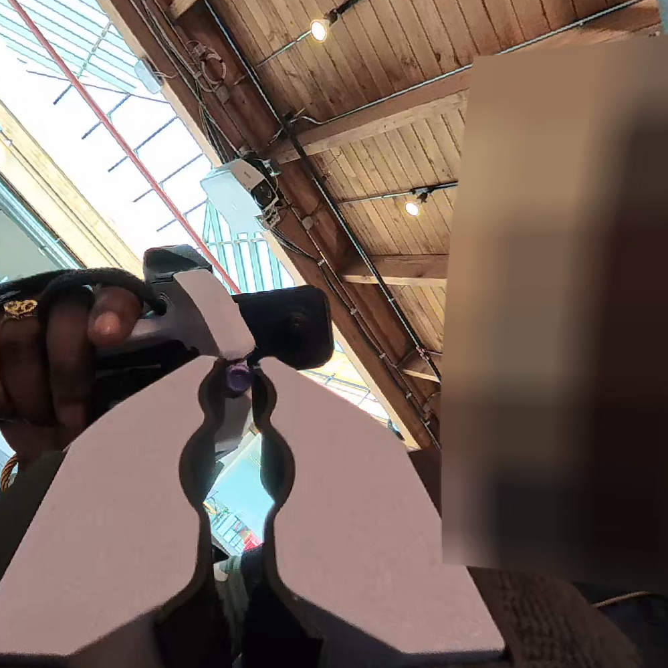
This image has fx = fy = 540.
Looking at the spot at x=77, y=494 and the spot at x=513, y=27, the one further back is the spot at x=513, y=27.
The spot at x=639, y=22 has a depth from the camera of 2.4 meters.
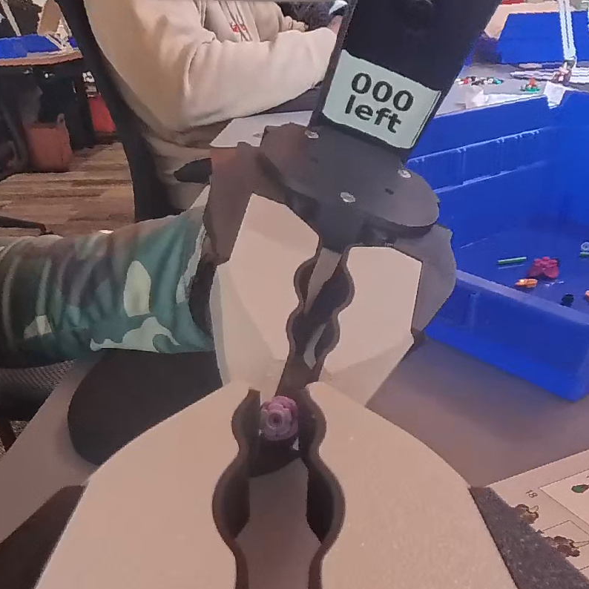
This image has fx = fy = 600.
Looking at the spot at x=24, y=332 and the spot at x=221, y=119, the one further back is the spot at x=221, y=119.
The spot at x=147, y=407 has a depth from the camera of 0.3 meters.
